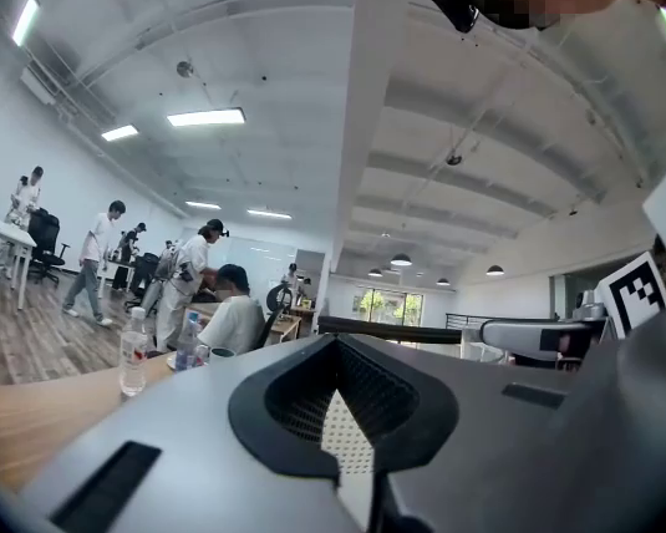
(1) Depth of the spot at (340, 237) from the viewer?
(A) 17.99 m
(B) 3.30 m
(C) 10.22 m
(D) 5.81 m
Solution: B
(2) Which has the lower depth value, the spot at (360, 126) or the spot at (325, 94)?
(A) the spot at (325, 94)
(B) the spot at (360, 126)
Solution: B
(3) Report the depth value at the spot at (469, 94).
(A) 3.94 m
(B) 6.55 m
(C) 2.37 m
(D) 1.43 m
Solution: D
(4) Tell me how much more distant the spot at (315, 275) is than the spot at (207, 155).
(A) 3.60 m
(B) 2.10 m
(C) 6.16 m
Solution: B
